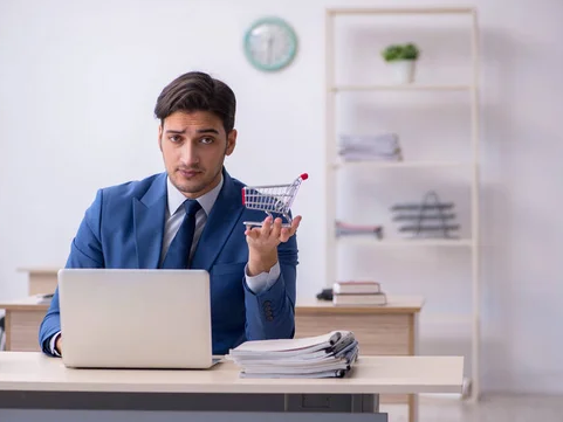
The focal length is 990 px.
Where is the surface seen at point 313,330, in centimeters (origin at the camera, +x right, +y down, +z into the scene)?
(14, 54, 451)

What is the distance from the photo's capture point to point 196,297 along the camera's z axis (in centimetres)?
213

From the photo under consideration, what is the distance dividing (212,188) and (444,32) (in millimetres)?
3739

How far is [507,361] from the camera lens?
6032 millimetres

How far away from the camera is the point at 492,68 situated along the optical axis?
19.8 feet

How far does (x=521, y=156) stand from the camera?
6.02 metres

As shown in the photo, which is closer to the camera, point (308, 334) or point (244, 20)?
point (308, 334)

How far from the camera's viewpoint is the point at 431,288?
6057 millimetres

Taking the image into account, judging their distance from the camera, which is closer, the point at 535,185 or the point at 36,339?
the point at 36,339

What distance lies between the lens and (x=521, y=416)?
17.2ft

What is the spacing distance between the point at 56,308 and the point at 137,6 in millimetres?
3998

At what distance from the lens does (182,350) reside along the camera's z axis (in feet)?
7.19

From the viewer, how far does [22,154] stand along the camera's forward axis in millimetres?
6338

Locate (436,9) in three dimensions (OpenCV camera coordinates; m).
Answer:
(0.90, -1.17, 5.74)

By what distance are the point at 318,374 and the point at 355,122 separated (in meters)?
4.08

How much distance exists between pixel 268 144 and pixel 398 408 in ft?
5.97

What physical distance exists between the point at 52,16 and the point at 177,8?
819 mm

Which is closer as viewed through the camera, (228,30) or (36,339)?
(36,339)

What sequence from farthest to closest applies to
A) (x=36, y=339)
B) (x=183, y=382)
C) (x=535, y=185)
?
(x=535, y=185), (x=36, y=339), (x=183, y=382)

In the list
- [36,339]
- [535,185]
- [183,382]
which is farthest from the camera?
[535,185]

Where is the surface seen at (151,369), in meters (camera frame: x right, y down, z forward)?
(-0.29, 0.36, 2.23)

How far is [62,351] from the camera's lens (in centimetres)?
225

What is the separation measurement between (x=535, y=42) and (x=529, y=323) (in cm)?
170
